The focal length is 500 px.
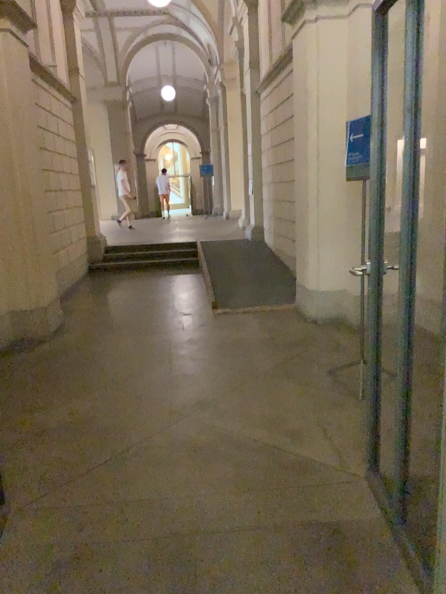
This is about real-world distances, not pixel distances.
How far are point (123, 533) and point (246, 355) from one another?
227 cm

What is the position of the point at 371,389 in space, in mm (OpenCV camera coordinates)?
(677, 434, 2270)

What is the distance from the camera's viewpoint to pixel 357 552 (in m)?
1.92

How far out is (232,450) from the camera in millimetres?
2705

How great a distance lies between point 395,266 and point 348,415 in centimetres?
151

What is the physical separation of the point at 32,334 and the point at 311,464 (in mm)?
3427

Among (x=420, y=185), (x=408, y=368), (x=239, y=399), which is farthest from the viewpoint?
(x=239, y=399)

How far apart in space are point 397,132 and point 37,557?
215 centimetres

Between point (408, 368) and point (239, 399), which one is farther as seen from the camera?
point (239, 399)

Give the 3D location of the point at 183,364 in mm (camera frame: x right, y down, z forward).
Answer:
(-331, 566, 4051)

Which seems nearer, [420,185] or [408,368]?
[420,185]

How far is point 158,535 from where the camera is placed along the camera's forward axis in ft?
6.76

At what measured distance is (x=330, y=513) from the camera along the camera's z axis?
2160mm

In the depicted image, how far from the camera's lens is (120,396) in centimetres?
346

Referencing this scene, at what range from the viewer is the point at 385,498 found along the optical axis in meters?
2.19

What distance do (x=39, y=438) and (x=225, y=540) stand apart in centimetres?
143

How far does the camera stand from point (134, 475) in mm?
2502

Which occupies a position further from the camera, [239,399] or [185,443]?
[239,399]

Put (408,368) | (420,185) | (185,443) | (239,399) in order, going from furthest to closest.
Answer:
(239,399), (185,443), (408,368), (420,185)

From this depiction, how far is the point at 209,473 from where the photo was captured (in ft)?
8.18

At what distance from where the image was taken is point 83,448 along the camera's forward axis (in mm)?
2795

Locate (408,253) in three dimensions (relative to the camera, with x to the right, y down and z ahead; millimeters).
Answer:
(653, -150, 1749)

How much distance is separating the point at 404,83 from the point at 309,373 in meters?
2.45
